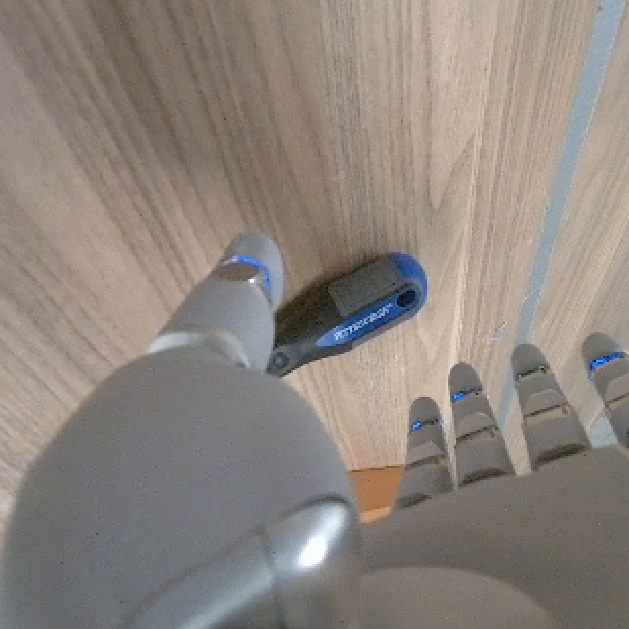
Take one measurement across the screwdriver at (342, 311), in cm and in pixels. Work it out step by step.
Real size ≈ 3.4 cm
Edges: (326, 281), (359, 344)
Apparent size = √((359 - 326)² + (344 - 281)²) = 71 px
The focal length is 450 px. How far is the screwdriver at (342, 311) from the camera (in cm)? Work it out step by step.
Depth = focal length × real size / apparent size = 450 × 3.4 / 71 = 21.5 cm
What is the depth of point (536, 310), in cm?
38.9
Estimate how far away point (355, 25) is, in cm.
16.5
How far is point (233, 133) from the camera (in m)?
0.17
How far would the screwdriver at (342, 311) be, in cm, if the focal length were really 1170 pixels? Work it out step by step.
Depth = focal length × real size / apparent size = 1170 × 3.4 / 71 = 56.0 cm
